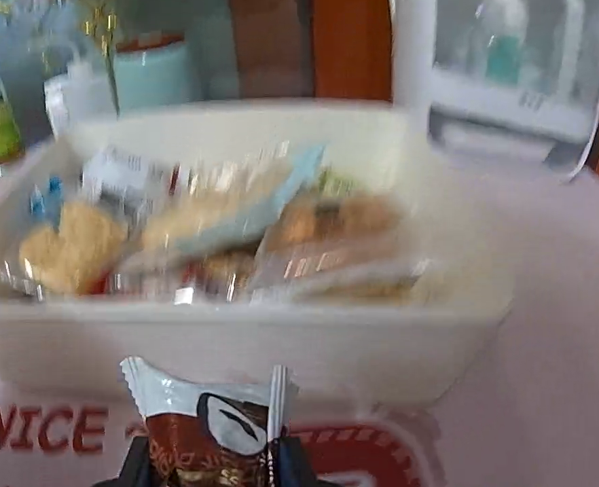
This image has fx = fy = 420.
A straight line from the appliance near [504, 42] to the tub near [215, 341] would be 45.3 centimeters long.
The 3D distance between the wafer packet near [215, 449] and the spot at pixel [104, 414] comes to 15.1 centimeters.
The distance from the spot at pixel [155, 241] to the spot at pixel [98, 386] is 10.4 centimeters.
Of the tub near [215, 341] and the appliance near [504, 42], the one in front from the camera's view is the tub.
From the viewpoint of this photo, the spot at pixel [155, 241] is 26.7 centimeters away.
